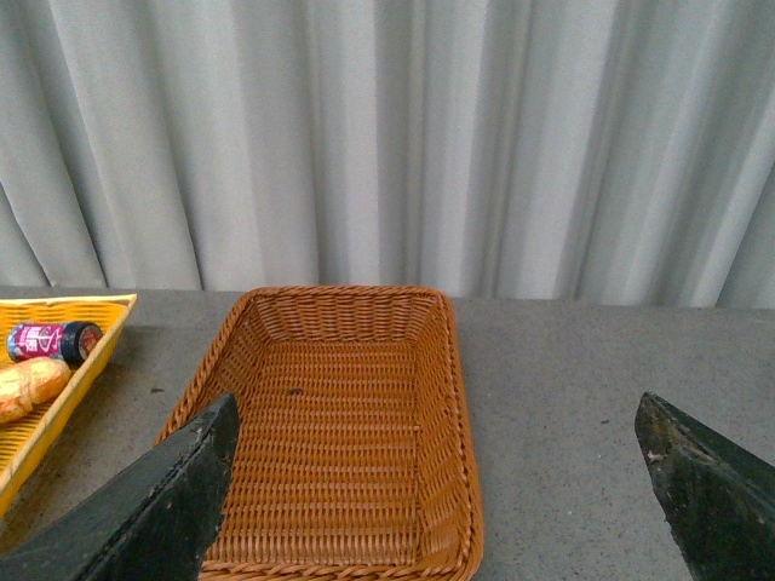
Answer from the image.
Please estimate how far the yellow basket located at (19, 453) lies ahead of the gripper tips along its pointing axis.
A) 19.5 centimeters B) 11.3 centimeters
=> A)
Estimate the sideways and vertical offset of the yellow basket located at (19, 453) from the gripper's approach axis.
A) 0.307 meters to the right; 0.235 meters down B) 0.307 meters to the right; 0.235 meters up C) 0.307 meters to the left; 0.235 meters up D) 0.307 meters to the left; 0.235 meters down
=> D)
